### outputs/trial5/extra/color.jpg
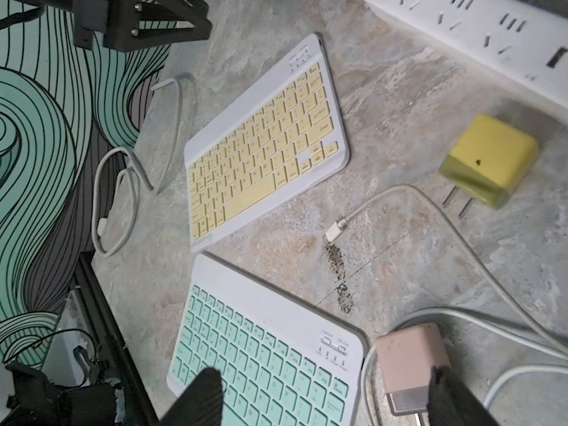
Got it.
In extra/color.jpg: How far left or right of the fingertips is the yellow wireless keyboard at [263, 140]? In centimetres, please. left by 6.3
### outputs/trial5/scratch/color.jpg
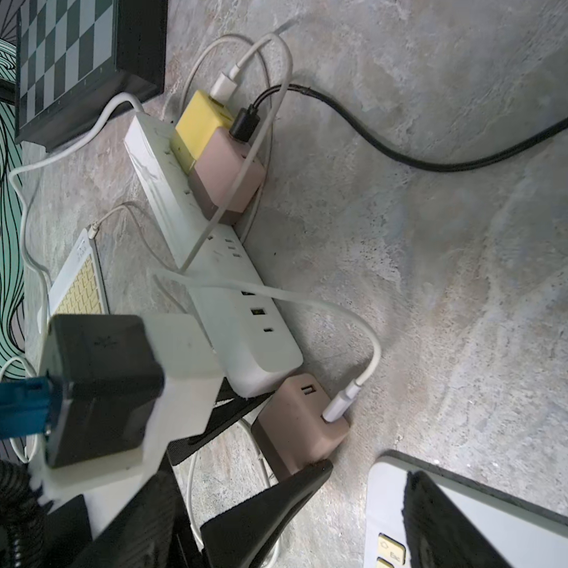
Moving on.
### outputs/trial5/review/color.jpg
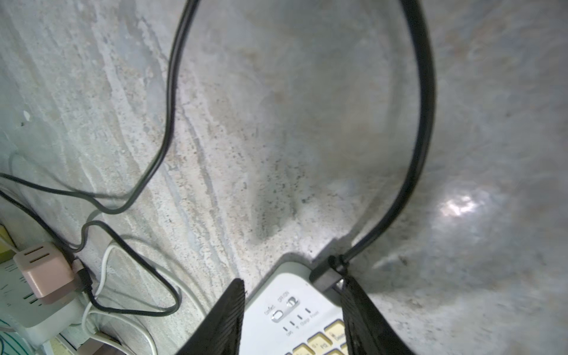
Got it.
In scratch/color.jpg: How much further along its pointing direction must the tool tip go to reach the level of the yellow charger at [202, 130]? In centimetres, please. 19.7
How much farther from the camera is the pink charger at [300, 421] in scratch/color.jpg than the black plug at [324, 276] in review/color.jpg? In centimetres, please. 9.6
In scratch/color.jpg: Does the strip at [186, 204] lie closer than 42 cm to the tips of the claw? Yes.
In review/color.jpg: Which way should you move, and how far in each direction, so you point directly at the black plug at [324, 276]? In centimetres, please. right by 1.6, up by 0.8
